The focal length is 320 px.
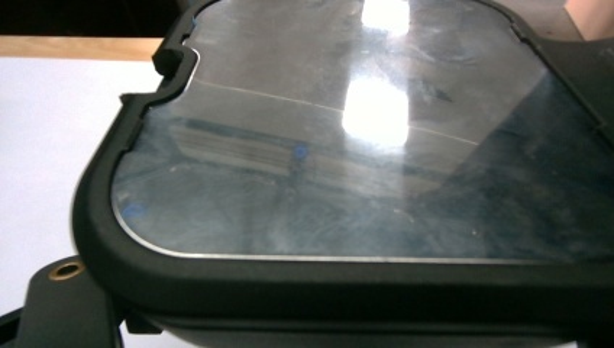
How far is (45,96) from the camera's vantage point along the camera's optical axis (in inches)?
11.13

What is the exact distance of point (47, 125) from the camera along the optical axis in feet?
0.838

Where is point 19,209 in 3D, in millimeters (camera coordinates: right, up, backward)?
(-184, -23, -201)

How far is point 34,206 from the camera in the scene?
0.201m

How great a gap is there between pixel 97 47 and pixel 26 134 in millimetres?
165

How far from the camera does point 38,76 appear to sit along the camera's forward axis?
30.8 cm

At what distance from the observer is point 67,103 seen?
10.71 inches

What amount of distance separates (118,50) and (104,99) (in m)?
0.120

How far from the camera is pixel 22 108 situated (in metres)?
0.274

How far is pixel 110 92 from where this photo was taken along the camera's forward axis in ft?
0.913

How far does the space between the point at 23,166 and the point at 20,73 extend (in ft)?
0.500

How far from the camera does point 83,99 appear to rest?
274 mm

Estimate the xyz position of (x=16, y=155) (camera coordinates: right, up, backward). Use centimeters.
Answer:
(-21.7, 1.3, -23.4)

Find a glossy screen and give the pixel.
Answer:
(362, 145)
